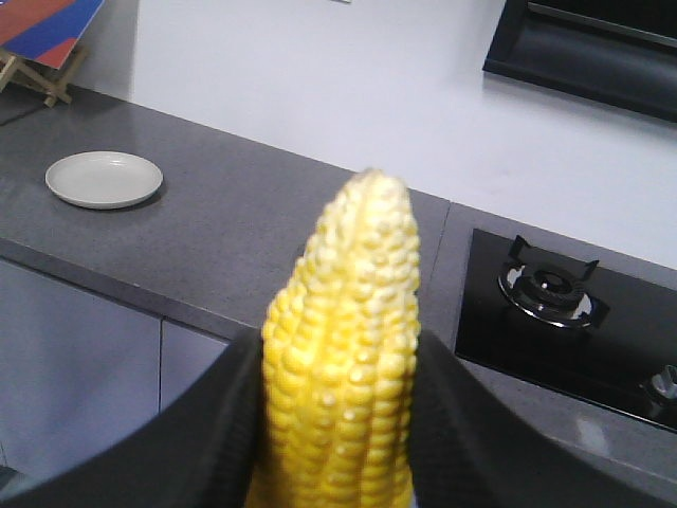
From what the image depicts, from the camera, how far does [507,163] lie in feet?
3.724

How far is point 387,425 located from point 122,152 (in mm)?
1060

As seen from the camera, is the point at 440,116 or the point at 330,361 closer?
the point at 330,361

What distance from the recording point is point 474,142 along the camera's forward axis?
44.61 inches

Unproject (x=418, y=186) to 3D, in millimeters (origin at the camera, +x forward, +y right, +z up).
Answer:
(1218, 185, 117)

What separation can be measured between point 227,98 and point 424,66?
470mm

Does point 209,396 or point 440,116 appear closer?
point 209,396

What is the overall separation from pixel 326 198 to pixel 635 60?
0.624 metres

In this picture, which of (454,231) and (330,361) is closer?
(330,361)

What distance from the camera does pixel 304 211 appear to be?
104.8 cm

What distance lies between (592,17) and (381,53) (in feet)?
1.299

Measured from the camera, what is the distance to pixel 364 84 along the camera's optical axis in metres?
1.138

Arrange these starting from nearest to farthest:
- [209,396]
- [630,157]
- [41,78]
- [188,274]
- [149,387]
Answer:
[209,396]
[188,274]
[149,387]
[630,157]
[41,78]

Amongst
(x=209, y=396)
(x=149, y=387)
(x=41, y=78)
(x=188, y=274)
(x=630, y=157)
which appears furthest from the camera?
(x=41, y=78)

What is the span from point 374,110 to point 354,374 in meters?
1.104

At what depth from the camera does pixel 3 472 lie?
4.143 ft

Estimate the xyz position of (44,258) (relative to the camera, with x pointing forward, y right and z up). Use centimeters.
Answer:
(81.2, -45.3, -3.4)

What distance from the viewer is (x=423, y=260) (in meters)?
0.973

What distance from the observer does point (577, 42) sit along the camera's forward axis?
3.167 ft

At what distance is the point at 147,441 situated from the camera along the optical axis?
75mm

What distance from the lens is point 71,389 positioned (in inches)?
38.29

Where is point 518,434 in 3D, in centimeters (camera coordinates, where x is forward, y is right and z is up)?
(7.8, 2.7, -2.9)
